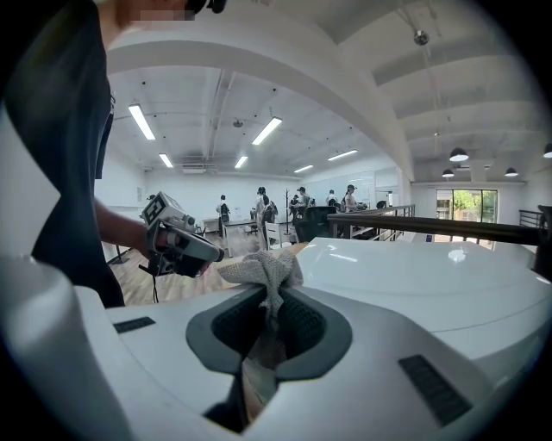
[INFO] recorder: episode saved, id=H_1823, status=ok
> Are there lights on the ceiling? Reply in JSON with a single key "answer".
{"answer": "yes"}
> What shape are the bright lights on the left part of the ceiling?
They are long, thin rectangles.
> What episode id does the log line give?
The episode id is H_1823.
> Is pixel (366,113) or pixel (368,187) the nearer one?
pixel (366,113)
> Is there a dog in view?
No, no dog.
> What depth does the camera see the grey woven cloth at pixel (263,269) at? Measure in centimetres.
10.3 centimetres
